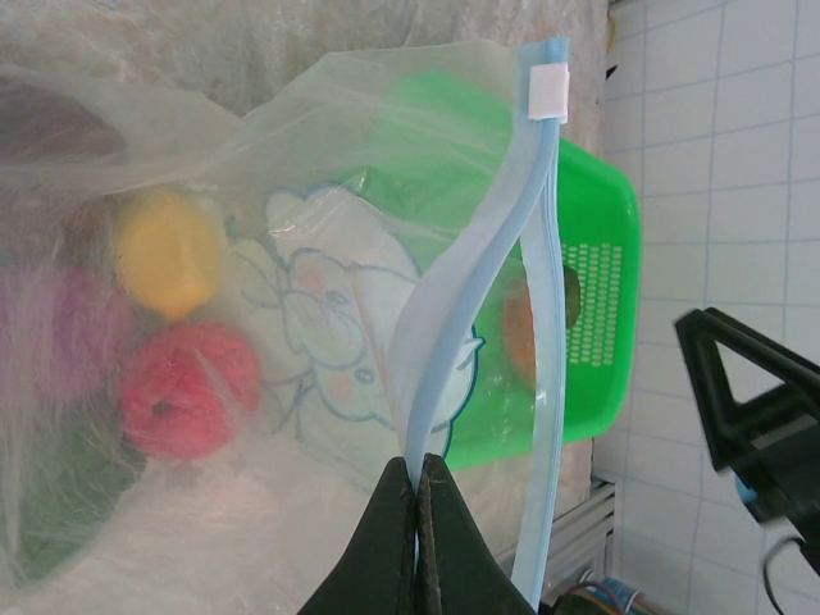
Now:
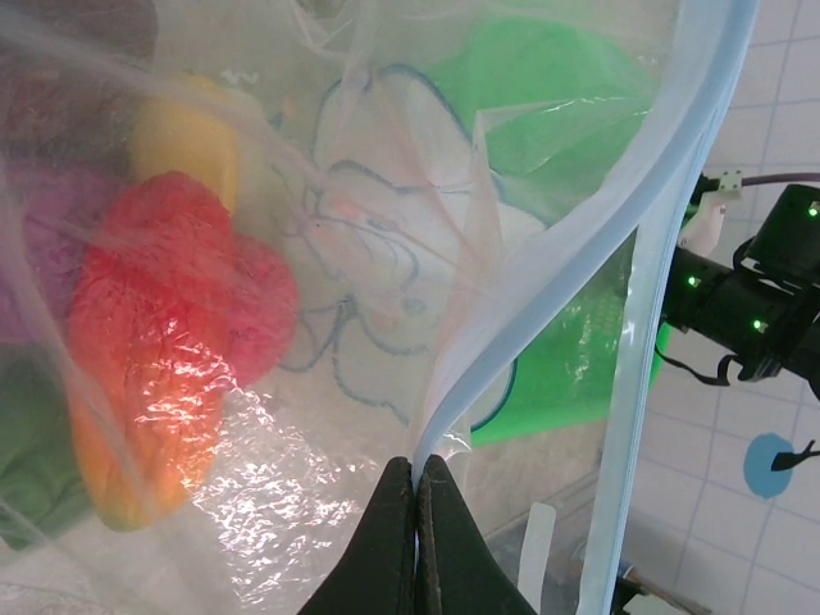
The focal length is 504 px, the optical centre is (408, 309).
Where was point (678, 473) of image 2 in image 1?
[674, 493]
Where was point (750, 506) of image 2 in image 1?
[747, 521]
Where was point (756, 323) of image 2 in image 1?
moved
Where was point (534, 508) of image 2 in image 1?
[528, 538]
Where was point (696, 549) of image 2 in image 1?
[702, 569]
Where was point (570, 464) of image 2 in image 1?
[562, 492]
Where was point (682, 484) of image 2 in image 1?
[679, 504]
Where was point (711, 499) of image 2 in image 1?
[709, 516]
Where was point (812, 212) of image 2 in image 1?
moved
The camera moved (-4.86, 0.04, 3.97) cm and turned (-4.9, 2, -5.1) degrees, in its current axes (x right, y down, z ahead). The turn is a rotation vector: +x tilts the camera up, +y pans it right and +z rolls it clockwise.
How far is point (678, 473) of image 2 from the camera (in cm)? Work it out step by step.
Same point in image 1: (674, 493)
Lens distortion: small
Corrected for the turn = (674, 493) rotated by (4.9, -2, 5.1) degrees = (630, 464)
Parallax in x = 630 - 678 = -48 px
Pixels from centre = 630 - 408 = 222 px
Depth = (focal length * move right - pixels from centre * move ahead) / parallax = (504 * (-4.86) - 222 * 3.97) / (-48) = (-2449.44 - 881.34) / (-48) = -3330.78 / (-48) = 69.4 cm
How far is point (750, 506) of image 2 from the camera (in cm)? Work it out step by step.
Same point in image 1: (747, 521)
Lens distortion: small
Corrected for the turn = (747, 521) rotated by (4.9, -2, 5.1) degrees = (694, 495)
Parallax in x = 694 - 750 = -56 px
Pixels from centre = 694 - 408 = 286 px
Depth = (focal length * move right - pixels from centre * move ahead) / parallax = (504 * (-4.86) - 286 * 3.97) / (-56) = (-2449.44 - 1135.42) / (-56) = -3584.86 / (-56) = 64.0 cm
